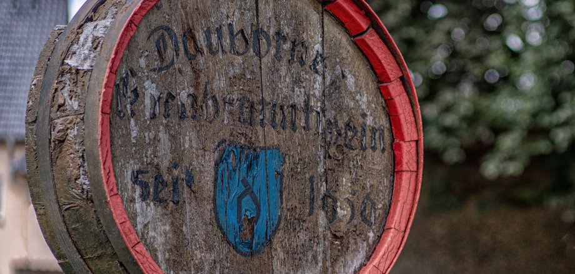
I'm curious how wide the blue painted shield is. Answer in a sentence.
The real width of the blue painted shield is roughly 12 centimetres.

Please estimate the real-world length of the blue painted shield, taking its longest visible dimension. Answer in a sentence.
The longest visible dimension of the blue painted shield is 19 centimetres.

